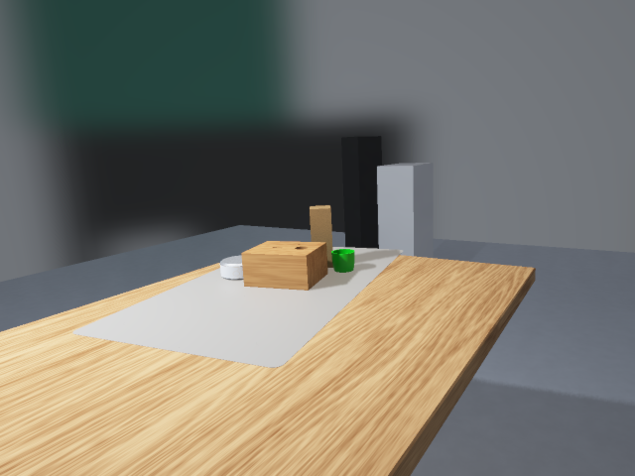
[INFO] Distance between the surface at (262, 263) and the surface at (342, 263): 17.8 cm
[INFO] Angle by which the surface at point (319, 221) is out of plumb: 0°
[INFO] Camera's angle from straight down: 79°
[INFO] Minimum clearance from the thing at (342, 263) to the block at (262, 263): 1.7 cm
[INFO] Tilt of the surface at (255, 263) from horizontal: 90°
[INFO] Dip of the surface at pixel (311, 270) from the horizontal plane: 90°
